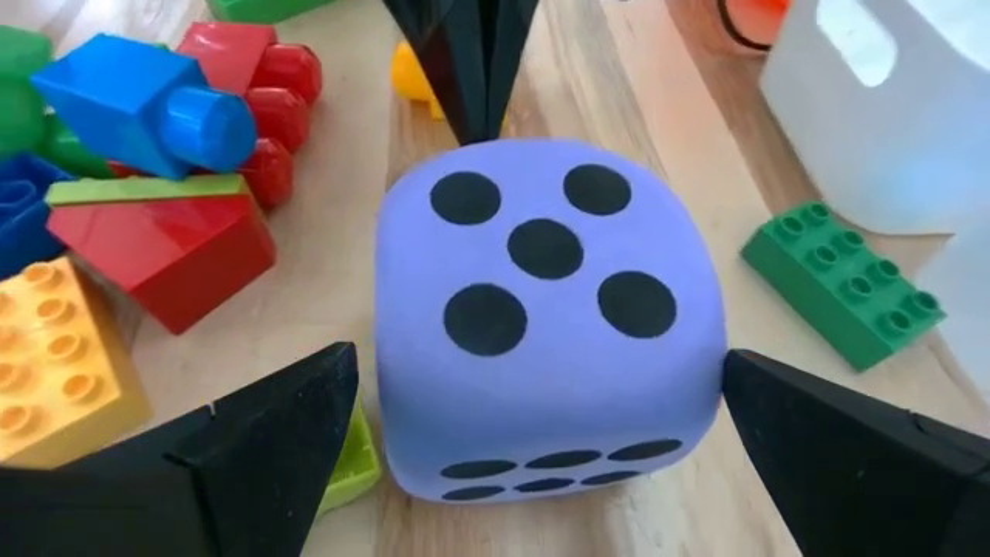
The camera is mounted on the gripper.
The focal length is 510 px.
- If I want a cropped picture showing the purple die near 551,331 without the lime brick near 121,191, should I cut from the right or left side?
A. right B. left
- B. left
- Right or left: which direction should I push the green brick near 843,287 to close its gap with the photo's centre line?
A. right B. left
- B. left
- To get the yellow brick near 73,403 sharp after focusing on the purple die near 551,331, would the focus have to move farther out?
A. yes B. no
- A. yes
- Scanning the image from left to right, is the purple die near 551,331 passed before the green brick near 843,287?
A. yes B. no
- A. yes
- Using a depth slice that isolates whichever of the yellow brick near 73,403 and the purple die near 551,331 is nearer, would the slice exclude the purple die near 551,331?
A. no B. yes
- A. no
- To centre the lime brick near 121,191 in the next shot, should the wrist yaw left or right?
A. left B. right
- A. left
